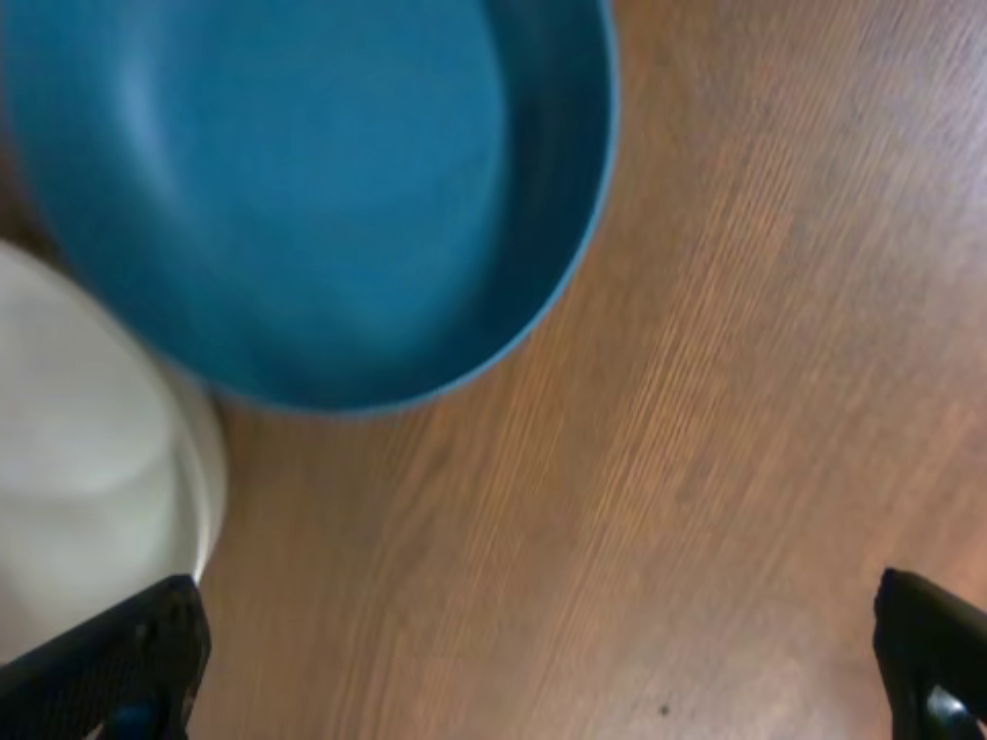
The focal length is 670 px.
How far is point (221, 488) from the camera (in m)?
0.309
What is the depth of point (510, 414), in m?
0.278
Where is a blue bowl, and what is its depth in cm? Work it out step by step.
Position in the image: (313, 167)
Edges: (38, 206), (599, 206)
Span in pixels = 599 − 38 = 561 px
Physical span ≈ 19.6 cm
Distance from the camera = focal length × physical span / span in pixels = 670 × 19.6 / 561 = 23.4 cm
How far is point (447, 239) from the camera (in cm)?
25.6
